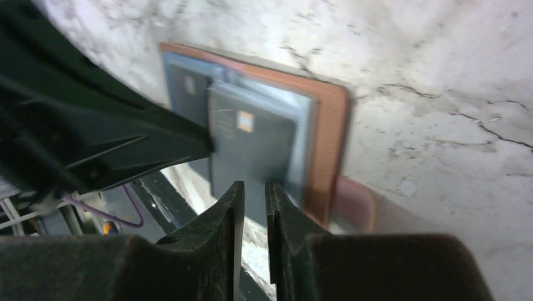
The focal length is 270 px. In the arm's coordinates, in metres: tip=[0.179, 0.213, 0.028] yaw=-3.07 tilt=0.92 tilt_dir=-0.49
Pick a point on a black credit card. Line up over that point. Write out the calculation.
Black credit card: pixel (252, 133)
Going straight down, the gripper lands at: (261, 183)
Gap right in the image ≈ -0.006 m
Gap up in the image ≈ 0.028 m
Image right, in the arm's axes = (cos(yaw), sin(yaw)) = (cos(-3.07), sin(-3.07)) = (-0.997, -0.072)
Image up, in the arm's axes = (-sin(yaw), cos(yaw)) = (0.072, -0.997)
Move = gap right * image right + gap up * image up = -0.006 * (-0.997, -0.072) + 0.028 * (0.072, -0.997) = (0.008, -0.027) m
Goal = tip + move = (0.179, 0.213) + (0.008, -0.027) = (0.187, 0.186) m
Distance to move = sqrt(0.008^2 + (-0.027)^2) = 0.028 m
Lined up to begin with (within 0.02 m)? 0.028 >= 0.02, so no
